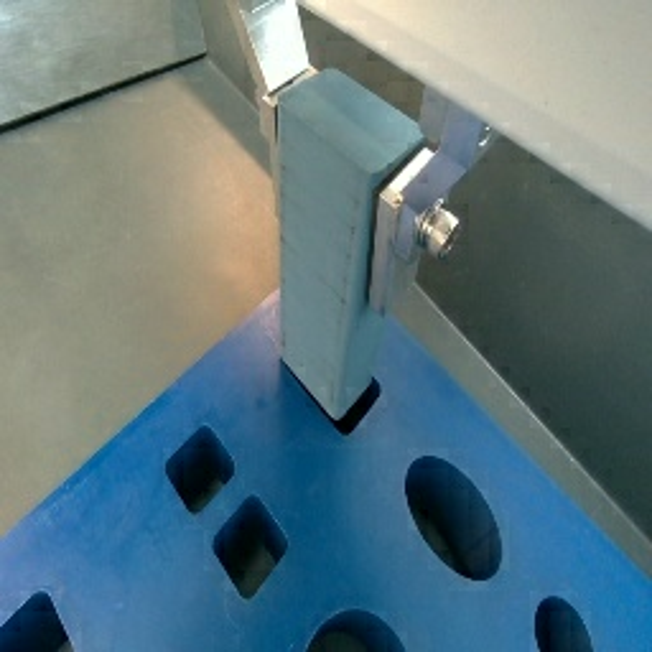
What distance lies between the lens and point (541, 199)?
223 mm

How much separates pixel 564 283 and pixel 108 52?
0.40m

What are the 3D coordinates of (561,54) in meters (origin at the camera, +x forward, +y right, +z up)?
(0.063, 0.039, 0.033)

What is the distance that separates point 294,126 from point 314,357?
7.2 cm

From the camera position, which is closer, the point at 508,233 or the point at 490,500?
the point at 490,500

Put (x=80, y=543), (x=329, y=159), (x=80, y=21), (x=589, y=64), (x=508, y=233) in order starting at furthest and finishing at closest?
1. (x=80, y=21)
2. (x=508, y=233)
3. (x=80, y=543)
4. (x=329, y=159)
5. (x=589, y=64)

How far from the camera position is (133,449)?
0.547ft

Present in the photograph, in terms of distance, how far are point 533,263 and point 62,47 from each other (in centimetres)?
39.5

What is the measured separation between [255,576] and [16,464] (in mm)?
133

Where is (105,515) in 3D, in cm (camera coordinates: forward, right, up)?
(15.4, -8.3, -5.6)

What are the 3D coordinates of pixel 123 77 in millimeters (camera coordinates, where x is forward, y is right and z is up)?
(364, -181, 172)

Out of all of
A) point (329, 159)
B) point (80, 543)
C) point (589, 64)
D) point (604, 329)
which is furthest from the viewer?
point (604, 329)

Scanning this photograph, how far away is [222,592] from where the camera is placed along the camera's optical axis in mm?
145

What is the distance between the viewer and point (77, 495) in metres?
0.16

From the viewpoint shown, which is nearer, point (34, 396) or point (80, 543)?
point (80, 543)

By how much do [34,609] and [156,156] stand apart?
0.26 meters

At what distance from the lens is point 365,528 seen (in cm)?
16.1

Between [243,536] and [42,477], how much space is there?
0.365 feet

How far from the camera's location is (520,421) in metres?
0.25

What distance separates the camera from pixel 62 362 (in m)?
0.23

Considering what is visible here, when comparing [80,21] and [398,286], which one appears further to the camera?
[80,21]

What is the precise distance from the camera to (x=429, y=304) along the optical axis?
0.934ft

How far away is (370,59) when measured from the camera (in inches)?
10.61
